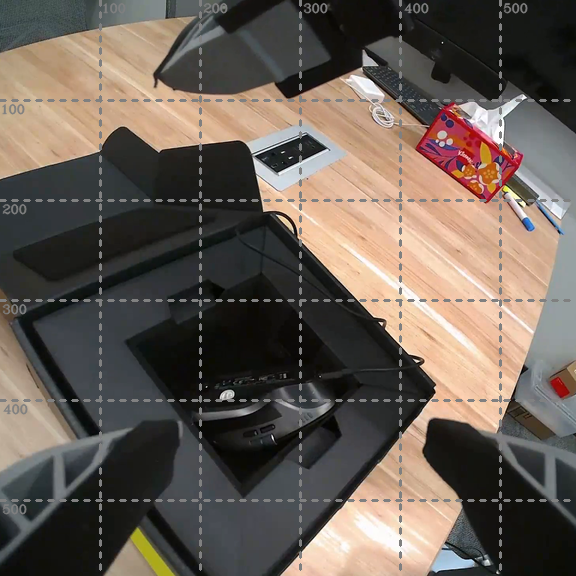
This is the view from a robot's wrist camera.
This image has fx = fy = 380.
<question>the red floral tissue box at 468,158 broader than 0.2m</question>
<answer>No</answer>
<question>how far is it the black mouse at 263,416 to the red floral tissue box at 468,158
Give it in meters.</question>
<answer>0.875m</answer>
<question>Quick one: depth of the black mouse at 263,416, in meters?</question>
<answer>0.260m</answer>
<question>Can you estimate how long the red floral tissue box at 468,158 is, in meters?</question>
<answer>0.227m</answer>
